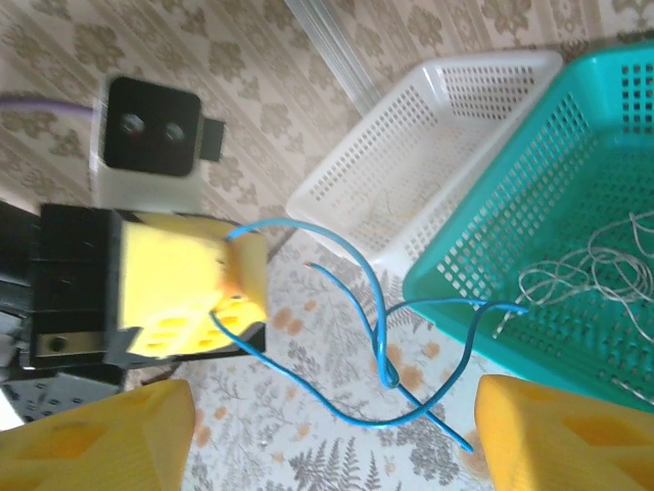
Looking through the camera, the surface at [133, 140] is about 17.8 cm away.
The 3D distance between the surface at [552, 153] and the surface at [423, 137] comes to 27.8 cm.
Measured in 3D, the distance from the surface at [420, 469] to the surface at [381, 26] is 64.9 cm.
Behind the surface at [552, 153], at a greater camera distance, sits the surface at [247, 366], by 17.5 cm.
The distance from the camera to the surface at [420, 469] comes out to 37.2 cm.
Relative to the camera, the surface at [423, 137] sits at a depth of 68.5 cm.
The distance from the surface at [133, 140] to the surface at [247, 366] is 49.0 cm.
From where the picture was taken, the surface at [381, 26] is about 66.7 cm away.
